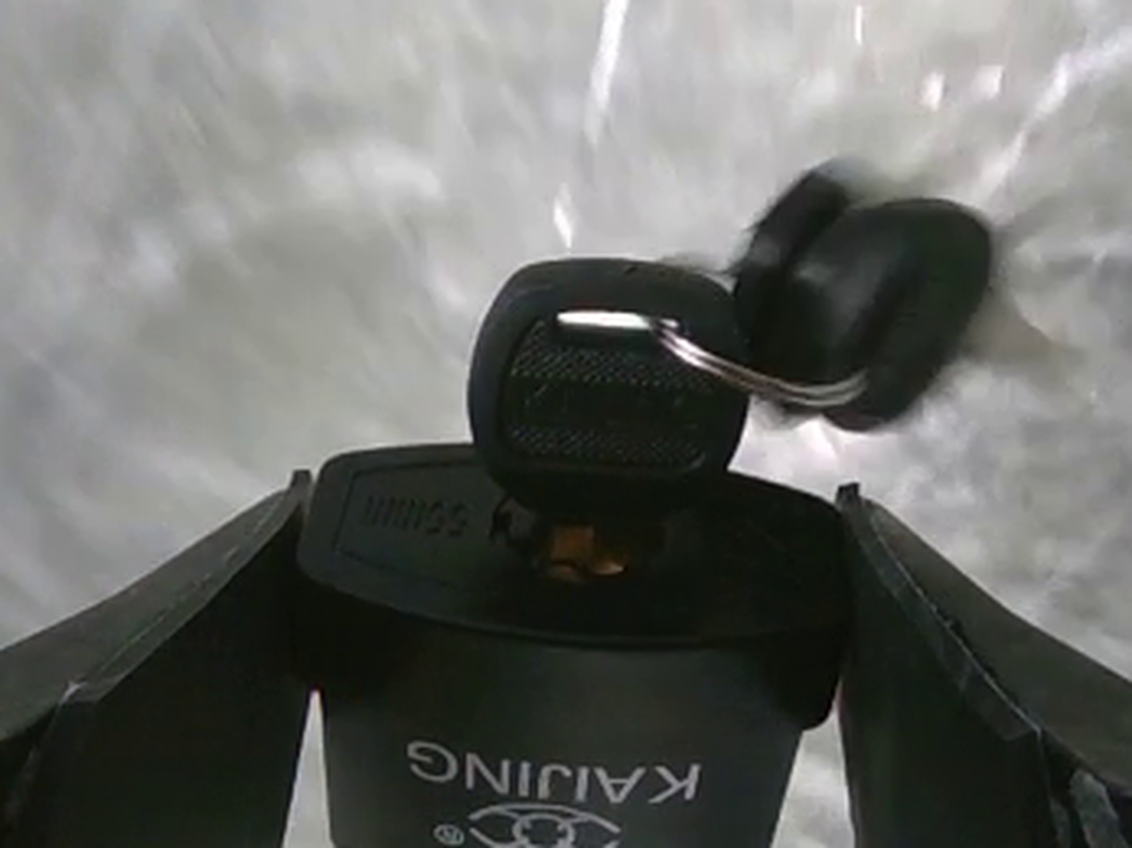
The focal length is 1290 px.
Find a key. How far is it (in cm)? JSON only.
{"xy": [592, 422], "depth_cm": 12.9}
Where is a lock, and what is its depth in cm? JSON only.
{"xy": [556, 725], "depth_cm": 13.0}
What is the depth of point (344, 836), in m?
0.150
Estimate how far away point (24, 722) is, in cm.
8.1
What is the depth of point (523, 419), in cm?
12.8
